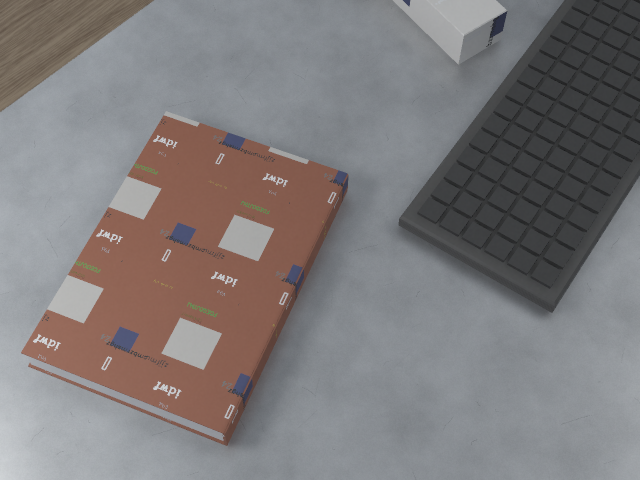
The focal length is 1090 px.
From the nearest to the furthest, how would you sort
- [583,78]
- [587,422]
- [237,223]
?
[587,422] → [237,223] → [583,78]

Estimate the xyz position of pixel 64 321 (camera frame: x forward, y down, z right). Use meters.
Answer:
(0.748, 0.056, -0.175)

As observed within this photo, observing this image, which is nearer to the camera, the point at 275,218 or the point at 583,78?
the point at 275,218

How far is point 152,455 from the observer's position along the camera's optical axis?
72.4 centimetres

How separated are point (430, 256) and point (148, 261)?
206mm

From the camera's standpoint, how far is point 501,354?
30.13 inches

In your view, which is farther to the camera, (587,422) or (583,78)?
(583,78)

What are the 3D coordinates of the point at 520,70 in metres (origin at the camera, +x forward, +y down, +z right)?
(0.879, -0.137, 0.162)

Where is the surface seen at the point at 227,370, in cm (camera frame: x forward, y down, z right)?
(73.1, 8.8, -6.2)

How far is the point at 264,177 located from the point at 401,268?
0.401ft

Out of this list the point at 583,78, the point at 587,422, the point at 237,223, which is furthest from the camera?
the point at 583,78

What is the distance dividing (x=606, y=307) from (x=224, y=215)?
284 mm

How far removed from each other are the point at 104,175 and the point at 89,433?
0.209 metres

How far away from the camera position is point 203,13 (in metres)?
0.924

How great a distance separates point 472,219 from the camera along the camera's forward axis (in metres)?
0.806

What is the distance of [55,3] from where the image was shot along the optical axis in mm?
1871

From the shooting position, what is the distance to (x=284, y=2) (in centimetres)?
93.1

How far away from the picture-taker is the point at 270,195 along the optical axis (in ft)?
2.636

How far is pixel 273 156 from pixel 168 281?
12.9cm

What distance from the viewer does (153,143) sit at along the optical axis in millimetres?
826

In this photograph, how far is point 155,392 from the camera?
2.371ft

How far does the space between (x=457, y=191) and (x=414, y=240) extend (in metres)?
0.049

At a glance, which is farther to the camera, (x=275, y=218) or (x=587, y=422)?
(x=275, y=218)
